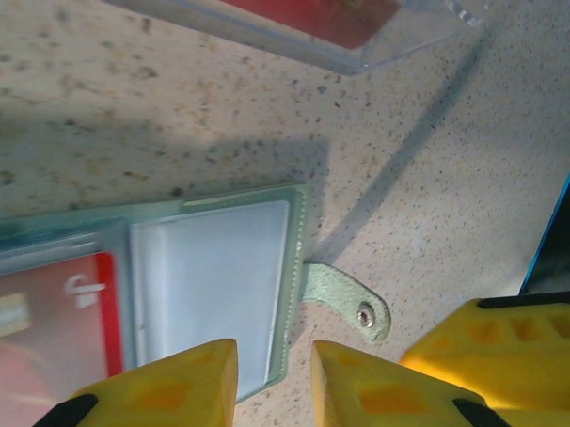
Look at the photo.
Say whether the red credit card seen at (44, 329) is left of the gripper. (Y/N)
Y

